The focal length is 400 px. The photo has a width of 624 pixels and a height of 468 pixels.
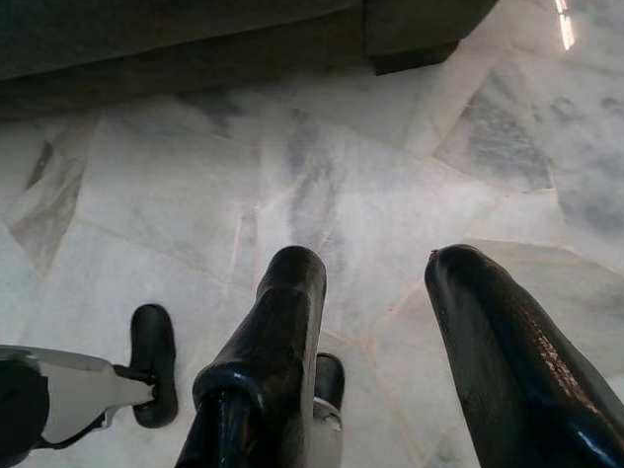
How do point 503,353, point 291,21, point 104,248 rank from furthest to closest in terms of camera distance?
point 104,248
point 291,21
point 503,353

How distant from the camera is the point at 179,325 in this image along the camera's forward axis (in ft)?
2.206

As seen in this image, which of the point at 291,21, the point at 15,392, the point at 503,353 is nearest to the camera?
the point at 503,353

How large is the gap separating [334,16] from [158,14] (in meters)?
0.200

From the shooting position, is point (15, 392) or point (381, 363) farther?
point (381, 363)

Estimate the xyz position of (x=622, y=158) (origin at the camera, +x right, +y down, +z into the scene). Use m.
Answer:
(0.506, -0.123, 0.642)

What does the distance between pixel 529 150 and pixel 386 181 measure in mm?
243

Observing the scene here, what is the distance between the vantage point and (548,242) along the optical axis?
630 millimetres

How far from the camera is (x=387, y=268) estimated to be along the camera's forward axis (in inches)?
25.54

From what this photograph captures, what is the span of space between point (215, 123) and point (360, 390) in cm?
52.4

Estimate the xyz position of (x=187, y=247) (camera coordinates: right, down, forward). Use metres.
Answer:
(-0.219, 0.023, 0.693)

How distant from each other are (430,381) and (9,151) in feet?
2.904

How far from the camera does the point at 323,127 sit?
70.0 centimetres

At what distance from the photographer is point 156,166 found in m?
0.726

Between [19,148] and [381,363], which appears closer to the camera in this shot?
[381,363]

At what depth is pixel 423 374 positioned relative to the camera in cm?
61.5

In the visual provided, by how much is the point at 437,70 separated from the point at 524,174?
0.765 ft

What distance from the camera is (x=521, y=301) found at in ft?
0.235

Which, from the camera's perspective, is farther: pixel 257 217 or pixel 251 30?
pixel 257 217

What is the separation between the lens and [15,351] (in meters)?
0.362

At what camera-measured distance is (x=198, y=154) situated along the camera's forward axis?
719 millimetres

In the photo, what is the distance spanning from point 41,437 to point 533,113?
2.606ft

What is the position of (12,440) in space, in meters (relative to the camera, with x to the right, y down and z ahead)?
(-0.247, 0.170, 0.328)
